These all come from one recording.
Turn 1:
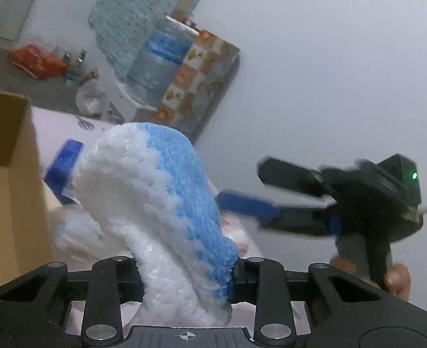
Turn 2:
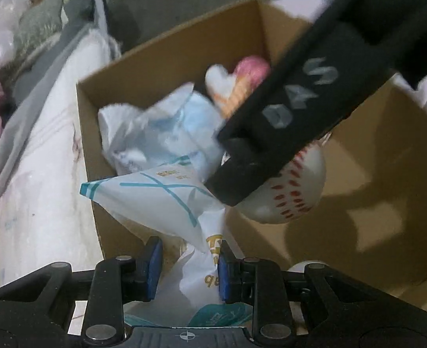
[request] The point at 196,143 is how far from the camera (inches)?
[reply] Approximately 10.5 inches
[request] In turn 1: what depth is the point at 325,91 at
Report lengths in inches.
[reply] Approximately 36.8 inches
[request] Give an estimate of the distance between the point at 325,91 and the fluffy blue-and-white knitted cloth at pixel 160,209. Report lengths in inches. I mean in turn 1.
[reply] Approximately 38.4 inches
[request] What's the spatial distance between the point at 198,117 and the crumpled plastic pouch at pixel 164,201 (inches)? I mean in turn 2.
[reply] Approximately 6.6 inches
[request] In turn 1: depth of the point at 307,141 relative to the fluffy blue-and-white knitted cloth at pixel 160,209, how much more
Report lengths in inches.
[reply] Approximately 34.5 inches
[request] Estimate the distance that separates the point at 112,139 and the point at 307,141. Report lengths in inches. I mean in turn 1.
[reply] Approximately 37.4 inches
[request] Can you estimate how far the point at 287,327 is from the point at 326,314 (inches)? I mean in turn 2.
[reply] Approximately 0.5 inches
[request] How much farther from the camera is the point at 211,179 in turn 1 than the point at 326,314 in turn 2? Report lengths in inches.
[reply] 46.5 inches
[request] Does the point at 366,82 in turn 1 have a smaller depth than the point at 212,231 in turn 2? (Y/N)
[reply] N
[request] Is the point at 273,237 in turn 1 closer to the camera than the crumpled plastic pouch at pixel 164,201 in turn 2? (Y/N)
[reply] N
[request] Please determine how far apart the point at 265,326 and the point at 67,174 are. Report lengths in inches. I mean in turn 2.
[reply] Approximately 10.1 inches
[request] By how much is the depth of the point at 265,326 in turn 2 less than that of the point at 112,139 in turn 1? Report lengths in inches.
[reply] 1.3 inches
